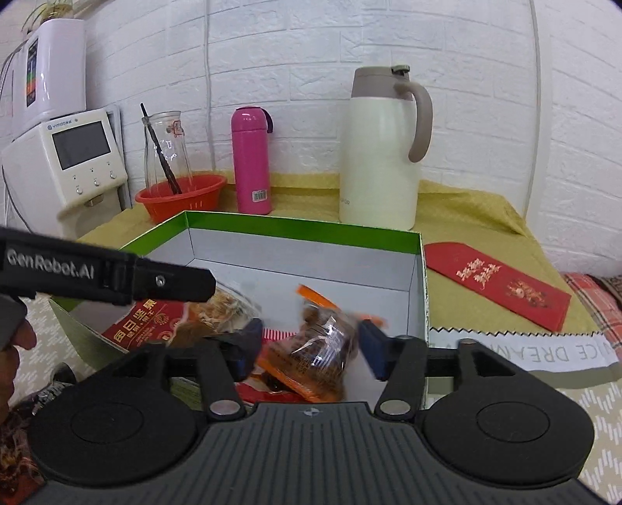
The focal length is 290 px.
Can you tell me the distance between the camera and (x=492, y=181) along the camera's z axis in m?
0.470

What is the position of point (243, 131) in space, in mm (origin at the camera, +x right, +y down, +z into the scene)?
(-117, -207, 458)

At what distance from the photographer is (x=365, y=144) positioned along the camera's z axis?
1.315 feet

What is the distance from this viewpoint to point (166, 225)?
0.309m

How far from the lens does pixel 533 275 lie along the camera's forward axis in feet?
1.022

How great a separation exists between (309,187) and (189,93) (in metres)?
0.350

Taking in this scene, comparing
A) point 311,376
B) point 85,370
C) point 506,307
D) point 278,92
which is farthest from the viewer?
point 278,92

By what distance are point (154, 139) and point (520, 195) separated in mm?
711

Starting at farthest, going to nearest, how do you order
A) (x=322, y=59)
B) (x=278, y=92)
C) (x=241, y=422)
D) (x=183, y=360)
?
(x=278, y=92)
(x=322, y=59)
(x=183, y=360)
(x=241, y=422)

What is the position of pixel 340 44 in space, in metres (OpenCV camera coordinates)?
(0.052, -0.380, 0.429)

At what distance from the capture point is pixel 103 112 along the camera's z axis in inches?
21.68

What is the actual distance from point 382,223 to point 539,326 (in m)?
0.279

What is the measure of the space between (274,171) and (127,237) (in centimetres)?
31.7

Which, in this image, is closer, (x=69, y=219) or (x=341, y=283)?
(x=341, y=283)

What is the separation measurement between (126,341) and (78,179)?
1.752ft

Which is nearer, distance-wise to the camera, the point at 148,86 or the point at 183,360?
the point at 183,360

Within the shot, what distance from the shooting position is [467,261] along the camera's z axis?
34.9 cm

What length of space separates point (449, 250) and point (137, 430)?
40.9 cm

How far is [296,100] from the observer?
497 millimetres

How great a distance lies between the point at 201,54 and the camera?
0.483 m

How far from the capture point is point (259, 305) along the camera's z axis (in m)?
0.281

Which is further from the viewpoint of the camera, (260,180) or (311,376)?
(260,180)

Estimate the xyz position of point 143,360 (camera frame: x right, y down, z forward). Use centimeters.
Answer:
(-5.1, 3.3, 7.3)
